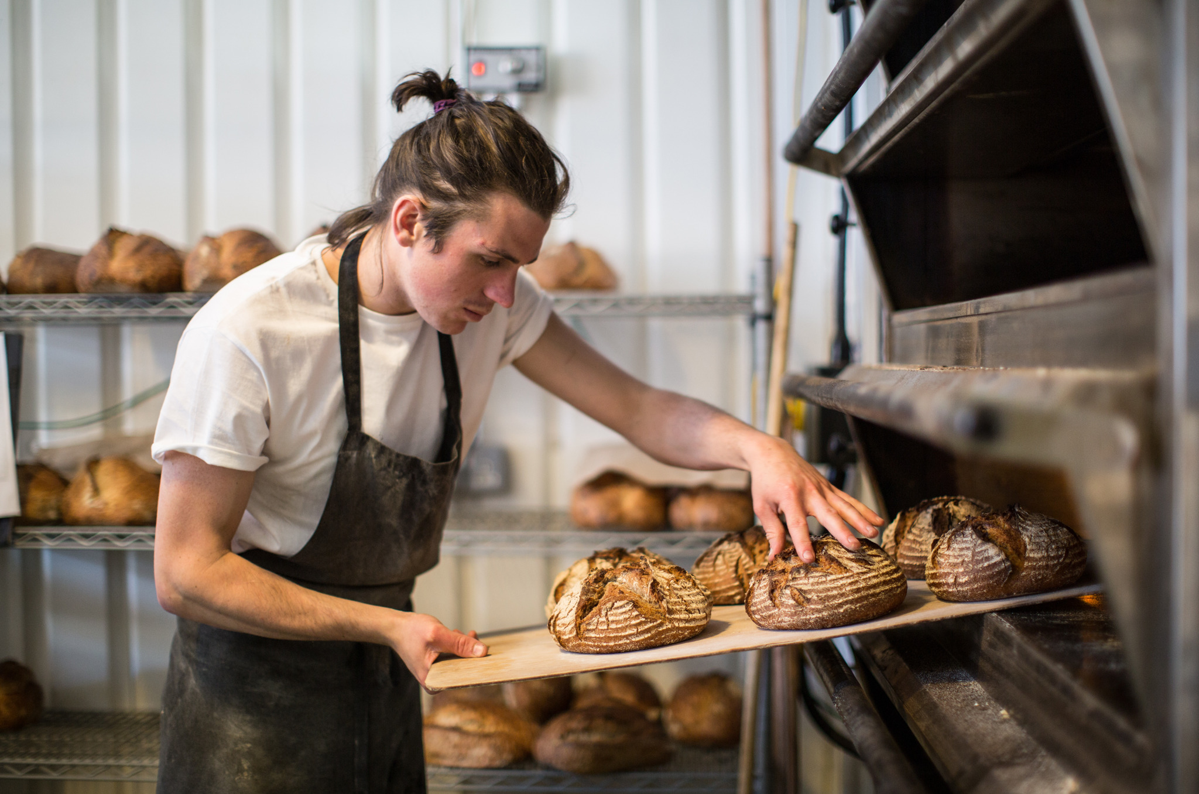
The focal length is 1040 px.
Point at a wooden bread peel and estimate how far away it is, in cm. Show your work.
Location: (712, 639)
Opposite edges: (430, 673), (1101, 587)
Size in pixels = sqrt((1101 - 430)**2 + (673 - 587)**2) = 676 px
Physical size ~ 84.1 cm
Depth = focal length * physical size / size in pixels = 1040 * 84.1 / 676 = 129.4 cm
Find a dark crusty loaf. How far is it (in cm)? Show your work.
Location: (1005, 557)
Opposite edges: (927, 567), (1085, 546)
Size in pixels = sqrt((1085 - 927)**2 + (567 - 546)**2) = 159 px
Physical size ~ 19.5 cm
Depth = focal length * physical size / size in pixels = 1040 * 19.5 / 159 = 127.5 cm
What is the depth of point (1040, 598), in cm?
124.0
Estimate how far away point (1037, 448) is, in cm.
79.8
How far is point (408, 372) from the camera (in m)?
1.643
